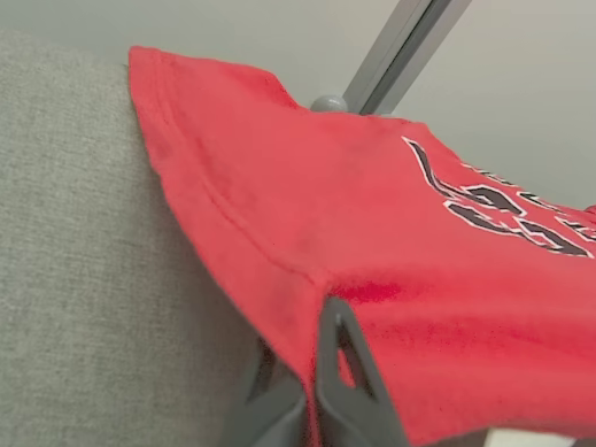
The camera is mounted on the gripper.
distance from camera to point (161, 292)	17 cm.
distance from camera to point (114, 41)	54 cm.
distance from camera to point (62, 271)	17 cm.
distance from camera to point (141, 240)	19 cm.
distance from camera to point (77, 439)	13 cm.
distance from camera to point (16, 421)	13 cm.
